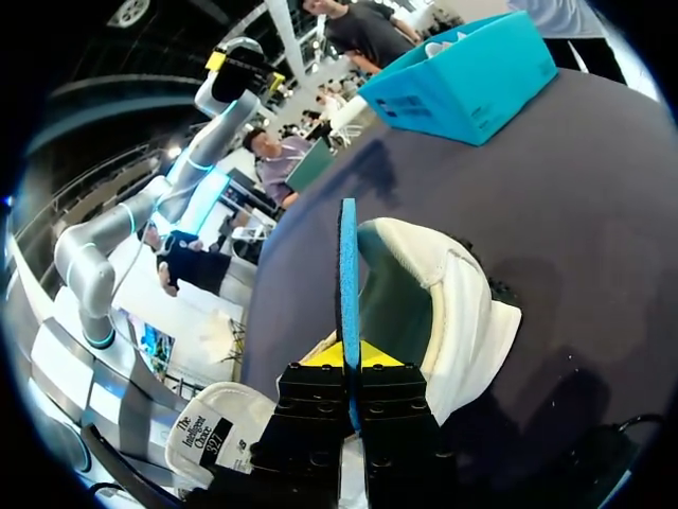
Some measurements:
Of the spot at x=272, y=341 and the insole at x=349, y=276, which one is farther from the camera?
The spot at x=272, y=341
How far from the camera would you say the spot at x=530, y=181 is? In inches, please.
~6.5 in
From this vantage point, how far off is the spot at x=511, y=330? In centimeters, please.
~11.9 cm
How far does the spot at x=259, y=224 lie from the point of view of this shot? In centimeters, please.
~379.5 cm
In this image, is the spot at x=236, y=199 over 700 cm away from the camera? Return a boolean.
False
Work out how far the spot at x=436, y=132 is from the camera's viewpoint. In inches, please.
~12.6 in
